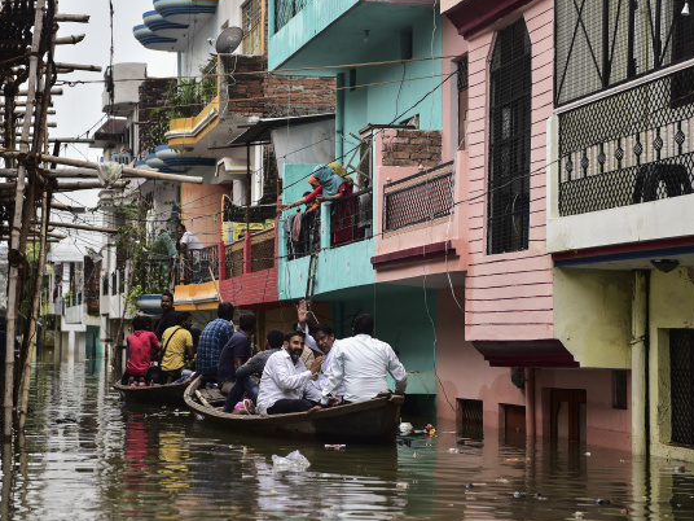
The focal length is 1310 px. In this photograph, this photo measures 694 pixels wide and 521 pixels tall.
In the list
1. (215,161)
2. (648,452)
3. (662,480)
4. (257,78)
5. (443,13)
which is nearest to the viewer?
(662,480)

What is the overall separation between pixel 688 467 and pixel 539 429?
12.6 ft

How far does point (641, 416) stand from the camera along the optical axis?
1495cm

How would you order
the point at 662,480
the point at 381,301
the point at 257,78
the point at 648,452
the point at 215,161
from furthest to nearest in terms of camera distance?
the point at 215,161 > the point at 257,78 > the point at 381,301 > the point at 648,452 > the point at 662,480

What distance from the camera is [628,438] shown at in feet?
50.4

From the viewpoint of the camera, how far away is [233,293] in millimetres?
30496

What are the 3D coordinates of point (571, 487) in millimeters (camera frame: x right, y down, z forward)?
(2040, 2063, 11916)

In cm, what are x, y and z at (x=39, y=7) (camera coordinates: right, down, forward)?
(-371, -305, 1574)

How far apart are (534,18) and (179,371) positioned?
35.5 ft

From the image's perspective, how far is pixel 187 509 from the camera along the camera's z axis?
9934 mm

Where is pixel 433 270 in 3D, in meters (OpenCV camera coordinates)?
(1.21, 0.14, 18.36)

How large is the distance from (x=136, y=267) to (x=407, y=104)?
22.6 metres

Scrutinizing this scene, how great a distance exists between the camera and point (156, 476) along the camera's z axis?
40.7ft

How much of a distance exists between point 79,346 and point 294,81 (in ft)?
169

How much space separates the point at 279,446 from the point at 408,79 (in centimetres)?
850

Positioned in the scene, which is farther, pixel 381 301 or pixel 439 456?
pixel 381 301

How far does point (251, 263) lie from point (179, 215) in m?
14.7

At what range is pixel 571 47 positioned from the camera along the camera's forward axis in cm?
1513

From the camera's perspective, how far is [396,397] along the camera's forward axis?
14.8m

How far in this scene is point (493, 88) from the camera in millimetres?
17095

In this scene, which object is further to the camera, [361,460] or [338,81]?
[338,81]

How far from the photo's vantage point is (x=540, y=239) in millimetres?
15526

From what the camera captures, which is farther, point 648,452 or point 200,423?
point 200,423
